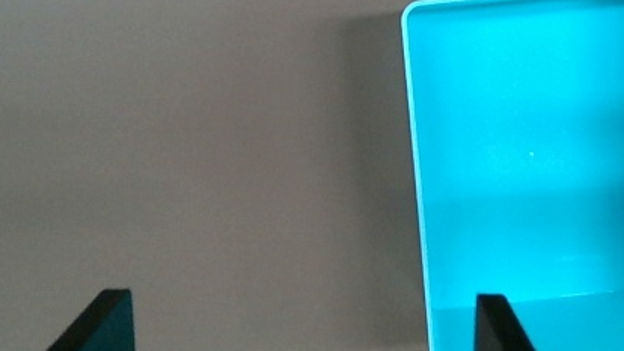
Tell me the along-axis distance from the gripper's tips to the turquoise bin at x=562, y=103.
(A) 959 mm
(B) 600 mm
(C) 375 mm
C
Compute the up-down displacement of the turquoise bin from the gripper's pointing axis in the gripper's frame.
Up 8 mm
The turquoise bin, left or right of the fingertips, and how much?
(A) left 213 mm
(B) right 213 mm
B
